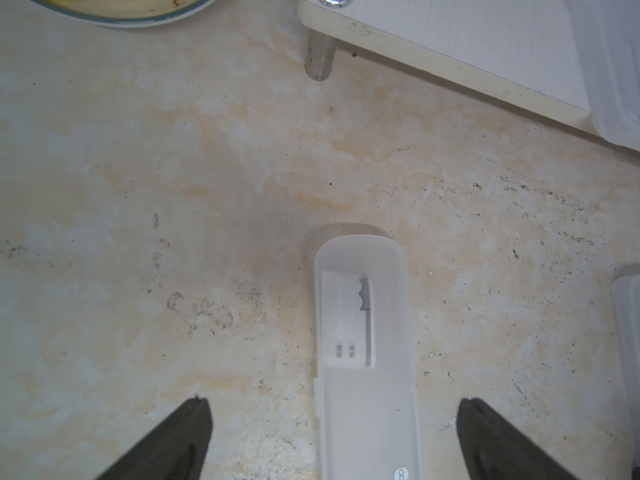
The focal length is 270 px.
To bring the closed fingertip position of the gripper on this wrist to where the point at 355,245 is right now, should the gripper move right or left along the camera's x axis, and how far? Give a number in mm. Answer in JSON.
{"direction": "right", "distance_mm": 26}

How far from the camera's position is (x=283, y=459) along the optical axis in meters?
0.181

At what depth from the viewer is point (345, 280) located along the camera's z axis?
0.209 metres

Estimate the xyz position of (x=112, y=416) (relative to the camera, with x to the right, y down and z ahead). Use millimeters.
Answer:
(-133, 106, 170)

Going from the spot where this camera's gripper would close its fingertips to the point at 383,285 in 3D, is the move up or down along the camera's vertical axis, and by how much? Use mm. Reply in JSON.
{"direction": "up", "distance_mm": 20}

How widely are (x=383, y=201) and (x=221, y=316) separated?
0.153m

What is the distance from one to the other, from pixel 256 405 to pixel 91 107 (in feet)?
0.757

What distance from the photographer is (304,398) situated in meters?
0.190

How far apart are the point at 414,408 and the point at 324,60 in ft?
0.869

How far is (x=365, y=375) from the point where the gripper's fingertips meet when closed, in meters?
0.118

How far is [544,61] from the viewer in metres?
0.200

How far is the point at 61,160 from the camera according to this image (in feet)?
0.628

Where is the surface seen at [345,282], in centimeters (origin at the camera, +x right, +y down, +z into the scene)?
(2.1, 3.2, 20.9)

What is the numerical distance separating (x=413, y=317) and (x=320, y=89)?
0.195 meters

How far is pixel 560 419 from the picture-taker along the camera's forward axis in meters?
0.222

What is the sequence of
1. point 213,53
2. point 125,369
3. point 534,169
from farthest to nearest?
point 534,169 > point 213,53 > point 125,369

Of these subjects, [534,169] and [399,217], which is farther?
[534,169]

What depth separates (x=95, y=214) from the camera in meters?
0.189

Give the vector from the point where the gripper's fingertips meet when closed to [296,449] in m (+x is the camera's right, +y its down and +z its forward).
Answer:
(-0.019, 0.083, 0.091)

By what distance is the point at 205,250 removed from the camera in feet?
0.645

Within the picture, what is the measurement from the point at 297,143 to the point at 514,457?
21.3 cm

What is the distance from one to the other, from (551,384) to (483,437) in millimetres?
232

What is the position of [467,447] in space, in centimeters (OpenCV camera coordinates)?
(4.6, 6.1, 8.0)

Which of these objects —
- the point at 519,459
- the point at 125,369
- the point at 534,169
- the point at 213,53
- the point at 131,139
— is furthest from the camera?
the point at 534,169

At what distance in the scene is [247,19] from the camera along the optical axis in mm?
234

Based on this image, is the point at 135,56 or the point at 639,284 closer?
the point at 135,56

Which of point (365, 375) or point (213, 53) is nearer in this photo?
point (365, 375)
